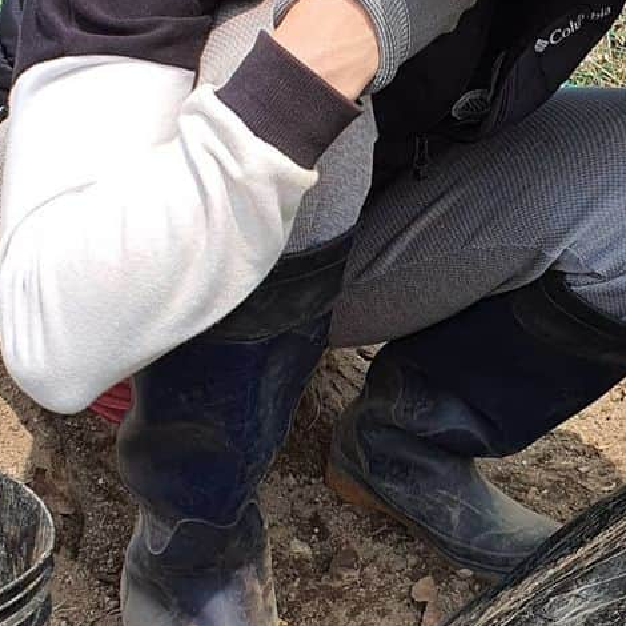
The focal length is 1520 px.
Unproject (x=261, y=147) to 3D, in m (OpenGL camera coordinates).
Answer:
(-0.04, 0.13, -1.18)

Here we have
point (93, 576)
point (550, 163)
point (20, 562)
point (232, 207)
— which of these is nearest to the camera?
point (232, 207)

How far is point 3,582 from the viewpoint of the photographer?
1.47 meters

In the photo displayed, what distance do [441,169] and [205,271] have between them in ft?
1.83

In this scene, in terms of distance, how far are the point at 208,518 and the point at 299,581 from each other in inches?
15.8

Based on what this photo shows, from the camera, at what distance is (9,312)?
1280 millimetres

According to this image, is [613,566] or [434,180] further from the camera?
[434,180]

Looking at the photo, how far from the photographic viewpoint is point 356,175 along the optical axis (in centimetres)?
143

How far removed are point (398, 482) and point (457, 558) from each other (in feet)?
0.41

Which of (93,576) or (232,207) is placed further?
(93,576)

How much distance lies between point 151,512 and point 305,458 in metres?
0.52

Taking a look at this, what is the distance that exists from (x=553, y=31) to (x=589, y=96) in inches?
11.3

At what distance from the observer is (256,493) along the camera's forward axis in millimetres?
1725

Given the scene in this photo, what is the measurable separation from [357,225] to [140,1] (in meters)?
0.46

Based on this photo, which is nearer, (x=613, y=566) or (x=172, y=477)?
(x=613, y=566)

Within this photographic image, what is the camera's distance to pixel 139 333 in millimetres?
1256

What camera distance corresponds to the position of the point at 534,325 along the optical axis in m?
1.76

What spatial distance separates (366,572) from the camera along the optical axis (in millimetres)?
2060

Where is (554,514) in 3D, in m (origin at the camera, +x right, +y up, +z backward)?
(0.34, -0.29, -2.14)

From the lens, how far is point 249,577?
1770mm

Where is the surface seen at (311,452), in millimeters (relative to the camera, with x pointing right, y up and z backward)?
(-3, -201, -2203)

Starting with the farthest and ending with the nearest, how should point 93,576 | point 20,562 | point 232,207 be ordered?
point 93,576 > point 20,562 > point 232,207

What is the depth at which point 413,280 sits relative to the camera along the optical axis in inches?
69.0
